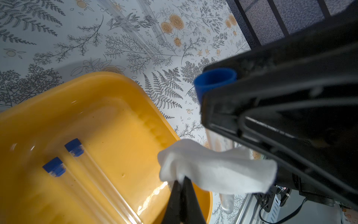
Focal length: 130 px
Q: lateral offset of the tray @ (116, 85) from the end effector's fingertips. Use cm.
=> left: 8.7 cm
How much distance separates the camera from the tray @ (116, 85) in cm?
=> 17.0 cm
